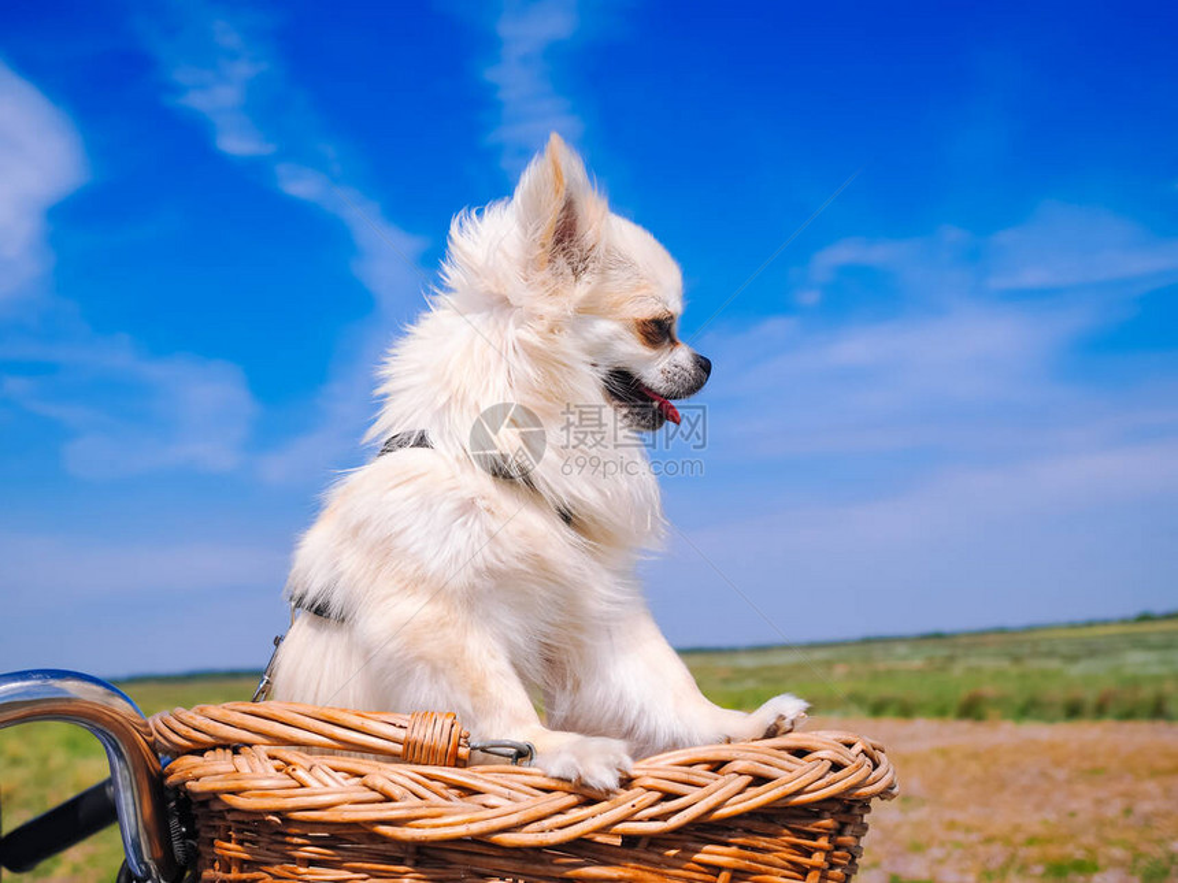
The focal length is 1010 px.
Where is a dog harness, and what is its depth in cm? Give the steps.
Position in the image: (339, 616)
Opposite edges: (254, 693), (508, 471)
Size in the image = √((508 - 254)² + (693 - 471)²) = 337 px
Physical size ≈ 17.2 cm
Distance = focal length · physical size / size in the image = 1010 · 17.2 / 337 = 51.5 cm
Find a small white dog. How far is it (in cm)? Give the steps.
Position in the image: (518, 518)
Opposite edges: (491, 737), (556, 140)
Size in the image = √((556 - 491)² + (737 - 140)²) = 601 px
Physical size ≈ 30.9 cm
Distance = focal length · physical size / size in the image = 1010 · 30.9 / 601 = 51.9 cm
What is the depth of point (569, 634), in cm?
52.5
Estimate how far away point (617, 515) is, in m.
0.542
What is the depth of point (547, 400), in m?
0.526
